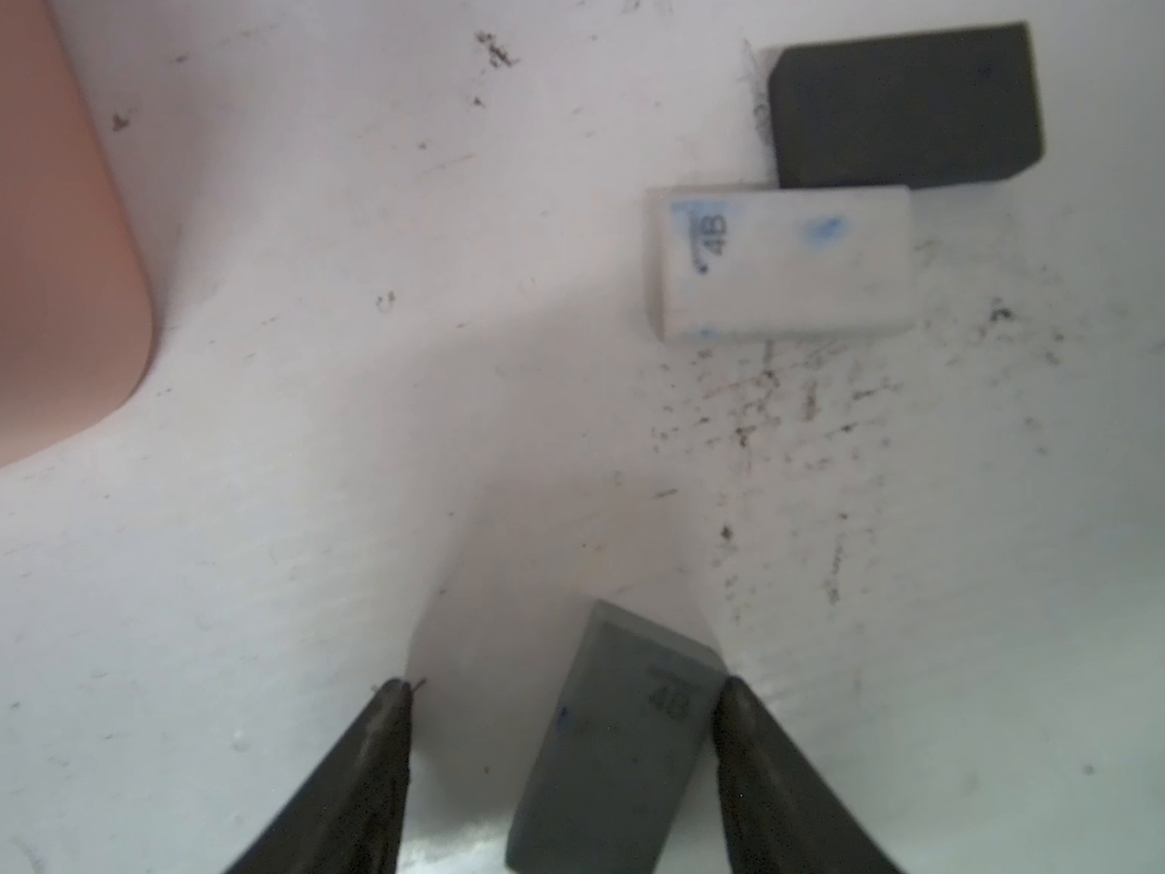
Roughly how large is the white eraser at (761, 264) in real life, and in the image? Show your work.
Actual size ≈ 4.5 cm
Edge pixels: (661, 267), (911, 260)
Apparent size = √((911 − 661)² + (267 − 260)²) = 250 px
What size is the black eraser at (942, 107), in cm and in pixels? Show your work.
Actual size ≈ 4.6 cm
Edge pixels: (773, 125), (1037, 98)
Apparent size = √((1037 − 773)² + (125 − 98)²) = 265 px
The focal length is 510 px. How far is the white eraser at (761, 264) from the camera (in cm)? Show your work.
Depth = focal length × actual size ÷ apparent size = 510 × 4.5 ÷ 250 = 9.2 cm
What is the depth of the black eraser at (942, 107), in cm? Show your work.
Depth = focal length × actual size ÷ apparent size = 510 × 4.6 ÷ 265 = 8.9 cm
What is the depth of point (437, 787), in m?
0.098
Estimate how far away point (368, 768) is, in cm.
7.2
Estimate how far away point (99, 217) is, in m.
0.090
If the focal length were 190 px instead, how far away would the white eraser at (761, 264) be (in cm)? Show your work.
Depth = focal length × actual size ÷ apparent size = 190 × 4.5 ÷ 250 = 3.4 cm
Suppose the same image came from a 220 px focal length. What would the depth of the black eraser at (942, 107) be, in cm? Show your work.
Depth = focal length × actual size ÷ apparent size = 220 × 4.6 ÷ 265 = 3.8 cm
